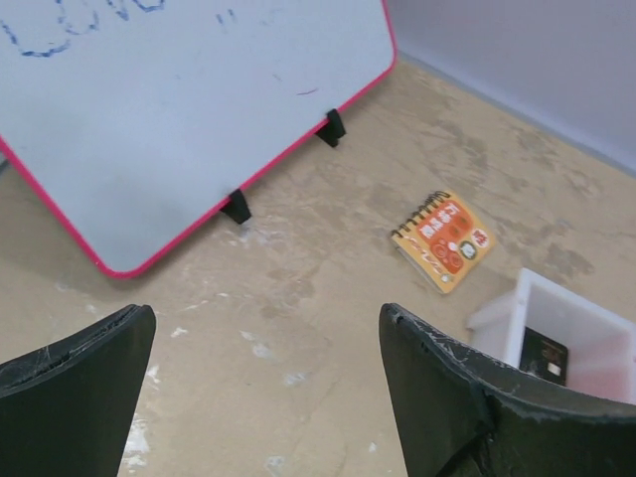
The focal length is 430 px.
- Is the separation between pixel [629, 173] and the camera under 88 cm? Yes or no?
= Yes
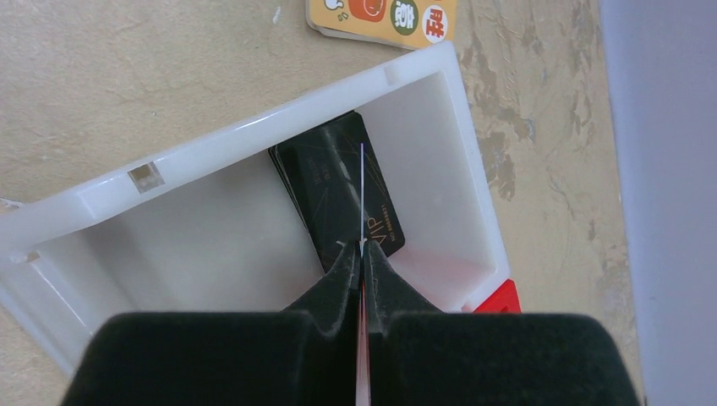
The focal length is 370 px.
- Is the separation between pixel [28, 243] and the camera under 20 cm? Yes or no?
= Yes
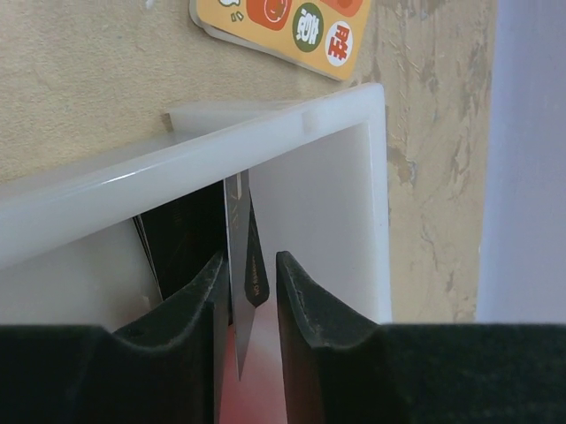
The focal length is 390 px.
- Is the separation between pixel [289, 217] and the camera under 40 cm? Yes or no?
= Yes
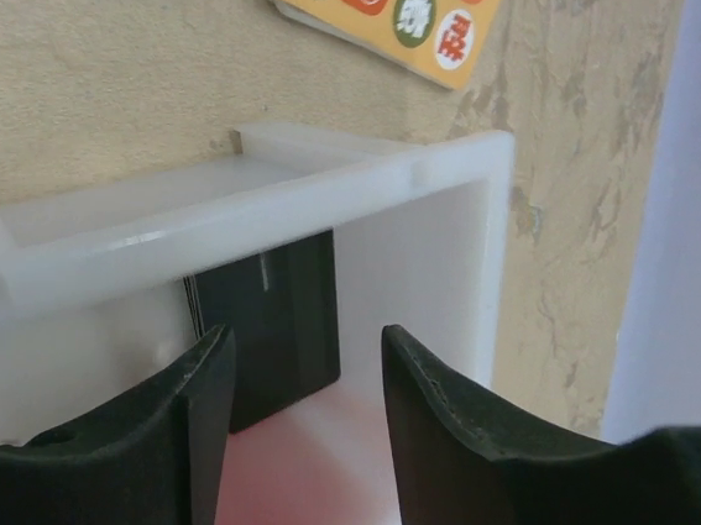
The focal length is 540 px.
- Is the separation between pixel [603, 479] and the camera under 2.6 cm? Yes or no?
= No
